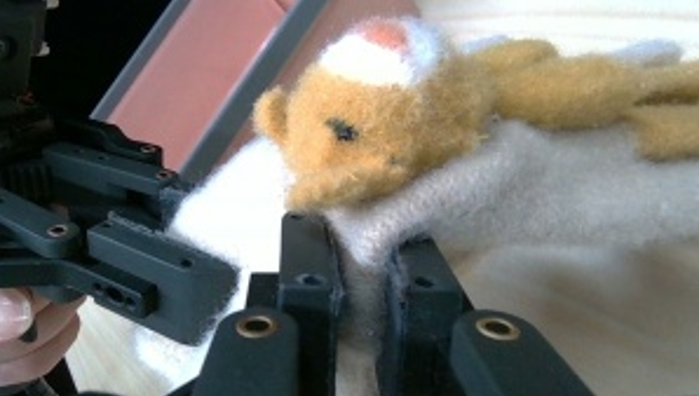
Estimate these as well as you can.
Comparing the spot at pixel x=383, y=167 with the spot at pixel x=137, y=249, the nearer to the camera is the spot at pixel x=383, y=167.
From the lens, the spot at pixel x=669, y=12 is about 25.1 centimetres away.
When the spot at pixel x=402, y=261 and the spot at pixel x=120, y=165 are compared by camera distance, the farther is the spot at pixel x=120, y=165.
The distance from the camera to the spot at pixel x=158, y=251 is 11.5 centimetres.
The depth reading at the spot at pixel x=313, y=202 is 10.0 centimetres.
